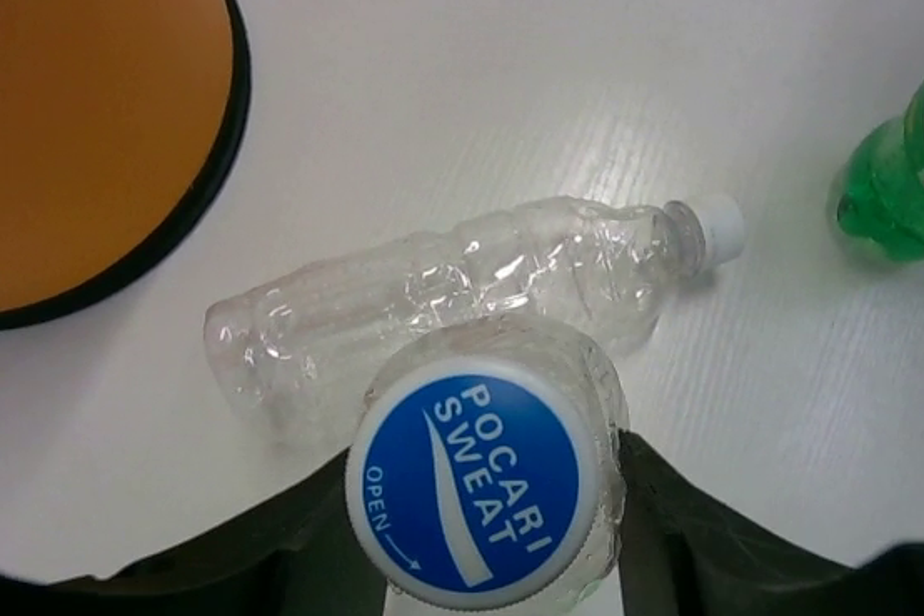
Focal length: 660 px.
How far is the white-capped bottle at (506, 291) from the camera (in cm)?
28.1
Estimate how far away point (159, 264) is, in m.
0.294
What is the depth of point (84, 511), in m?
0.277
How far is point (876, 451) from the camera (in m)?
0.284
